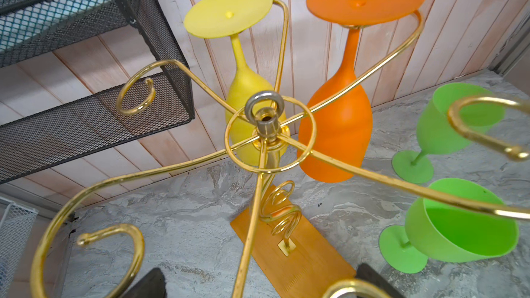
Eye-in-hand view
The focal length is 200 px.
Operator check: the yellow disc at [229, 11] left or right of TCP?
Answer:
left
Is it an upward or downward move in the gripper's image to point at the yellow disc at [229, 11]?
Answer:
up
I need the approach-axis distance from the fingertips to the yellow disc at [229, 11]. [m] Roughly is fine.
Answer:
0.13 m
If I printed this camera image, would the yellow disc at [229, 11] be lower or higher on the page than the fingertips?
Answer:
higher
